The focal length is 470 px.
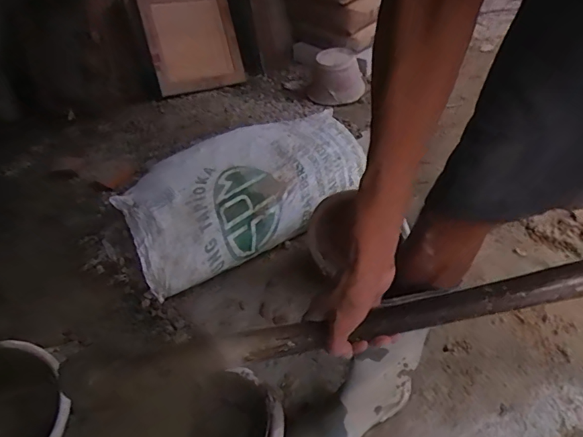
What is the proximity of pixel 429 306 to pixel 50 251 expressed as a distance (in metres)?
1.381

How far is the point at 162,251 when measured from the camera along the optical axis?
124.0 cm

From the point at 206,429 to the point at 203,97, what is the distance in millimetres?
1549

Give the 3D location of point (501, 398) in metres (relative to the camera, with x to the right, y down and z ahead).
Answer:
(0.417, 0.358, 0.928)

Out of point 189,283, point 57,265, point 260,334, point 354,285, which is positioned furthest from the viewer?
point 57,265

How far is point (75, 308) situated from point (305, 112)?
3.767 ft

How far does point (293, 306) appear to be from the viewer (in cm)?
118.6

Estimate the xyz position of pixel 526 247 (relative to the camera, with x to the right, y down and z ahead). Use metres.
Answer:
(0.596, 0.075, 1.183)

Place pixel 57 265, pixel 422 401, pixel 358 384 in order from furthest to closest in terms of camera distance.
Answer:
pixel 57 265, pixel 422 401, pixel 358 384

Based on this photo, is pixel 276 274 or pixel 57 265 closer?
pixel 276 274

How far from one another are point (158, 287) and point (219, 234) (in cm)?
21.5

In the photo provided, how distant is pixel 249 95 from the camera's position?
208.7 centimetres

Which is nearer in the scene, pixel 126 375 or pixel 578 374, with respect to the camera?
pixel 126 375

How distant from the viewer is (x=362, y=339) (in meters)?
0.541

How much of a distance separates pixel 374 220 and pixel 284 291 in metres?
0.778

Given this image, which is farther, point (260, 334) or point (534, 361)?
point (534, 361)

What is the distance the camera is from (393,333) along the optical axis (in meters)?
0.538

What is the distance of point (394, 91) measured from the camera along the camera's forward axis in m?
0.434

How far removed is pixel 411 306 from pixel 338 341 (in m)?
0.095

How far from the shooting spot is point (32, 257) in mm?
1527

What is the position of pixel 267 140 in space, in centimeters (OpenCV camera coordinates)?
(-7.5, -24.5, 145.5)

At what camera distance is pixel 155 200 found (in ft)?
4.364

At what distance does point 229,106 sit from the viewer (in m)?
1.913
